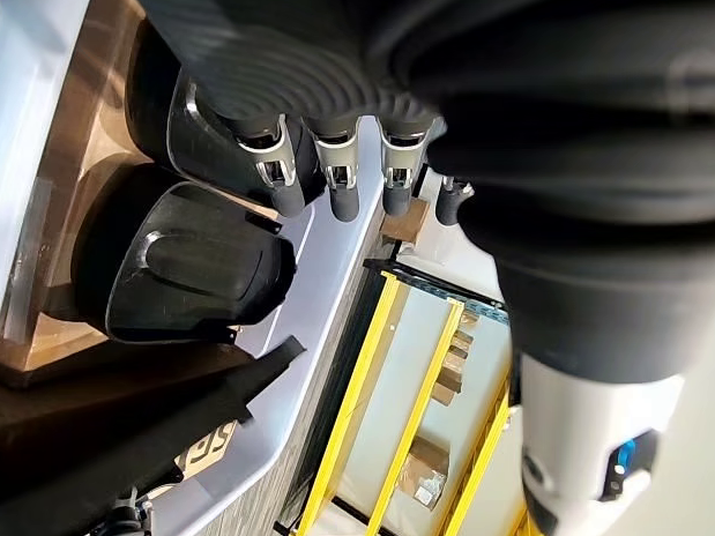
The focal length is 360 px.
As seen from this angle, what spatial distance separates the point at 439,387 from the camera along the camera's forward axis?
4.662 ft

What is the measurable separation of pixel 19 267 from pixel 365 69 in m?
0.297

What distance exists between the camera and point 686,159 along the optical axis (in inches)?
1.67

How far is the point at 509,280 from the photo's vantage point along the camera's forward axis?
0.063 m

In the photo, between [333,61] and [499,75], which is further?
[333,61]

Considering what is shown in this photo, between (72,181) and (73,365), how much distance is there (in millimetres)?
157

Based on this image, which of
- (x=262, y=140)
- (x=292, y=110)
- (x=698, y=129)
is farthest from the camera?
(x=262, y=140)

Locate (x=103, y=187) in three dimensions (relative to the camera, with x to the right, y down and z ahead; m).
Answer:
(-0.185, -0.058, 0.271)

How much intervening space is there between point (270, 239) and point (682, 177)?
0.418 m

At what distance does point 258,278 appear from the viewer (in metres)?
0.440

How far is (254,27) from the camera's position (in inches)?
2.80

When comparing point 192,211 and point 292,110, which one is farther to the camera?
point 192,211

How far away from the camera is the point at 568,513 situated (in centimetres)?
6.6

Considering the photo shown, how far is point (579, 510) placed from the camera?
65 millimetres

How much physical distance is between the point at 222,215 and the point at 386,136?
0.258m

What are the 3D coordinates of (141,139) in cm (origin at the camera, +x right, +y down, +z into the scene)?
(-15.4, -9.2, 26.8)

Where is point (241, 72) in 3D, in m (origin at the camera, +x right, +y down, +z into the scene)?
(-0.026, -0.044, 0.085)

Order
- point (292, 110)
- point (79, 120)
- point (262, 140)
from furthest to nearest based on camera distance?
point (79, 120)
point (262, 140)
point (292, 110)

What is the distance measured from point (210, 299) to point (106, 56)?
0.733ft

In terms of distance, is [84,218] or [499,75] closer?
[499,75]

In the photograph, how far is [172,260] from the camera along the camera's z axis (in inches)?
12.92

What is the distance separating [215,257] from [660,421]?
0.371 metres

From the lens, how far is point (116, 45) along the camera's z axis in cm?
24.6
